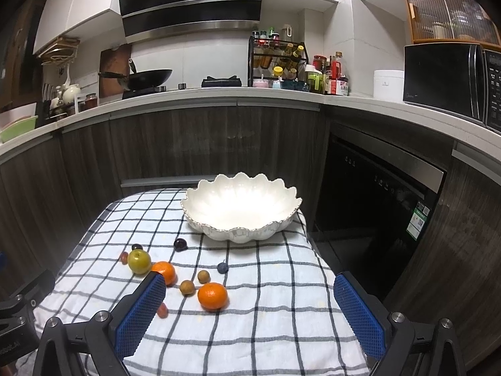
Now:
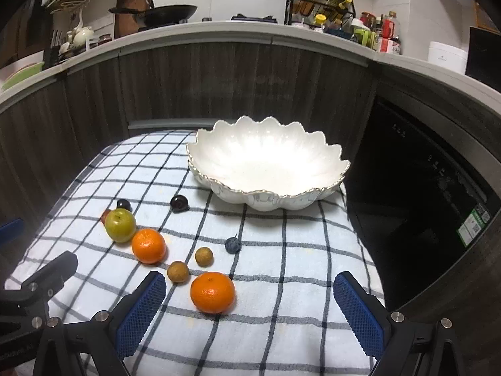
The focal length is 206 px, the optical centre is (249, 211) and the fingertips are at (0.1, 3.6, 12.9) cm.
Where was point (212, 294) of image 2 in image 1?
[212, 294]
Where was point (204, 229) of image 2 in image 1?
[201, 260]
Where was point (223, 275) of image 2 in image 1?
[218, 283]
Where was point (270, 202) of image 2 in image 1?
[244, 236]
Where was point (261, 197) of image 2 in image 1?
[237, 232]
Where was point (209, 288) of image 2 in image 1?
[209, 291]
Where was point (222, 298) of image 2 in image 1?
[219, 296]
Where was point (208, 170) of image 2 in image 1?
[199, 219]
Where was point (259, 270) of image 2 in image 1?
[242, 281]
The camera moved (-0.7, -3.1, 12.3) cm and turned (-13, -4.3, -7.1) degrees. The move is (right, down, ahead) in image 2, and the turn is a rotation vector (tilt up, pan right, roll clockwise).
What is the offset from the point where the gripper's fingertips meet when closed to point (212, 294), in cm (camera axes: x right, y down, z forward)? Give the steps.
In image 1: (212, 294)
Lens distortion: small
Without the rotation = (212, 294) rotated by (13, 4.3, 7.1) degrees = (223, 239)
Shift in y = 239 - 294 = -55 px
Pixels from centre = 239 - 211 = 28 px
Depth = (focal length × move down - pixels from centre × move ahead) / shift = (206 × (-3.1) - 28 × 12.3) / (-55) = (-638.6 - 344.4) / (-55) = -983 / (-55) = 17.9 cm
Right of the camera ≈ -3.5 cm
Down from the camera ≈ 7.7 cm
Offset = (right, down, depth) - fingertips = (-3.5, 7.7, 17.9) - (0.1, 3.6, 12.9) = (-3.6, 4.1, 5.0) cm
If I closed now, would that point be between the fingertips? no
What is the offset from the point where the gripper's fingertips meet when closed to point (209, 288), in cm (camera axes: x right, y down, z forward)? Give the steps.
In image 1: (209, 291)
Lens distortion: small
Without the rotation = (209, 291) rotated by (13, 4.3, 7.1) degrees = (221, 236)
Shift in y = 236 - 288 = -52 px
Pixels from centre = 236 - 211 = 25 px
Depth = (focal length × move down - pixels from centre × move ahead) / shift = (206 × (-3.1) - 25 × 12.3) / (-52) = (-638.6 - 307.5) / (-52) = -946.1 / (-52) = 18.2 cm
Right of the camera ≈ -3.8 cm
Down from the camera ≈ 7.3 cm
Offset = (right, down, depth) - fingertips = (-3.8, 7.3, 18.2) - (0.1, 3.6, 12.9) = (-3.9, 3.7, 5.3) cm
If I closed now, would that point be between the fingertips? no
